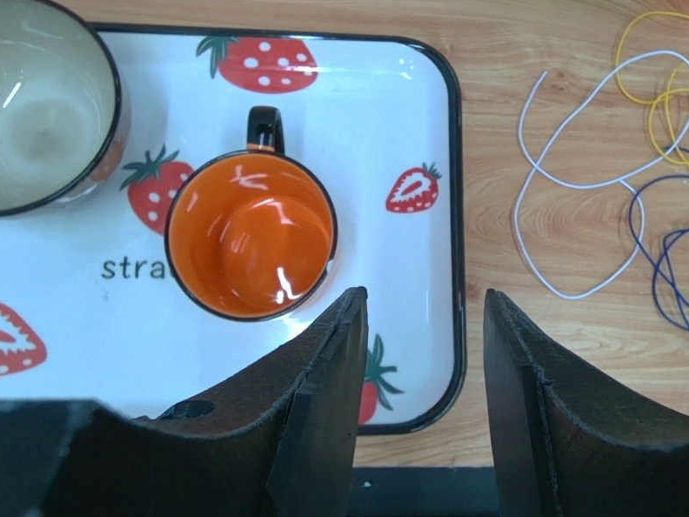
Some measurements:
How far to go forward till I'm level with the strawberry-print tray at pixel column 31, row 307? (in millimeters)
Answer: 106 millimeters along the approach axis.
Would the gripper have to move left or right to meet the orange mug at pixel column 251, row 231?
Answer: Confirmed: left.
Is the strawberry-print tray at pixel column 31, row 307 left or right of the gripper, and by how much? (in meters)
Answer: About 0.249 meters left, I think.
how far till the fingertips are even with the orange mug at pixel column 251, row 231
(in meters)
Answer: 0.155 meters or so.
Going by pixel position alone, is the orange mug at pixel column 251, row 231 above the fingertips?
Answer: Yes.
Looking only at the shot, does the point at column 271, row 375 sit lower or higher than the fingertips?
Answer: The point at column 271, row 375 is lower in the shot.
